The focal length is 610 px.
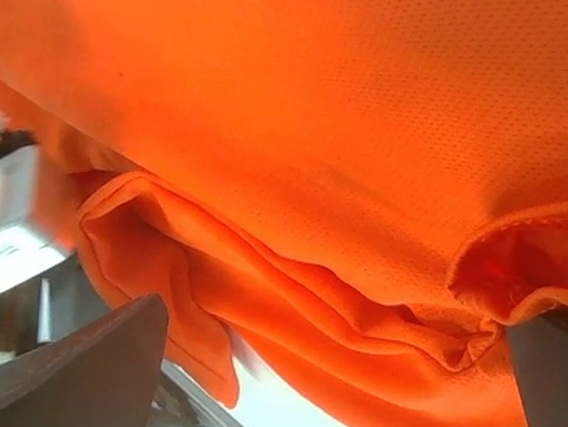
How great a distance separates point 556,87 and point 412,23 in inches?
1.15

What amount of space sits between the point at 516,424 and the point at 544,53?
10.4 centimetres

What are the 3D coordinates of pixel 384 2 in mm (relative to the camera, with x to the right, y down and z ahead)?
(20, -41, 114)

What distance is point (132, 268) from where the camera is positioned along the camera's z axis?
0.871ft

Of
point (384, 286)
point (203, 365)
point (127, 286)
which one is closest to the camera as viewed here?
point (384, 286)

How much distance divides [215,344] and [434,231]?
208 millimetres

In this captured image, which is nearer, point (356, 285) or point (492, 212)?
point (492, 212)

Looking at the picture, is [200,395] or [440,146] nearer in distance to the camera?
[440,146]

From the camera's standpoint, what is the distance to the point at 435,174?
5.01 inches

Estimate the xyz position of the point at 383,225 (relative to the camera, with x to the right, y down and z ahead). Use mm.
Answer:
(25, 2, 148)

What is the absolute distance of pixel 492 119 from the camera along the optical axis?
111 mm

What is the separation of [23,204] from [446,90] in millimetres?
162

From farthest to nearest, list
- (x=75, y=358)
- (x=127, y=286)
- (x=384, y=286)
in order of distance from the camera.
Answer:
(x=127, y=286), (x=384, y=286), (x=75, y=358)

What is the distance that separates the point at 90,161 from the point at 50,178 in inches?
1.13

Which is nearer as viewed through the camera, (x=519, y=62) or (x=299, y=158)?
(x=519, y=62)

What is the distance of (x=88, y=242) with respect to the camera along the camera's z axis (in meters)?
0.252

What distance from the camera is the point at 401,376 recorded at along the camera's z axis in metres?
0.177

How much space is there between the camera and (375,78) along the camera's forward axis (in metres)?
0.125

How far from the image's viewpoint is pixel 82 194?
0.250 meters

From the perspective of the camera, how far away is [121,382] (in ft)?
0.396

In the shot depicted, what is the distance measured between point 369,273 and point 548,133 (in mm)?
61

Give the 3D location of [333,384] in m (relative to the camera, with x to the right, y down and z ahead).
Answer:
(0.019, 0.063, 0.221)

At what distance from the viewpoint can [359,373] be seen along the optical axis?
189 millimetres
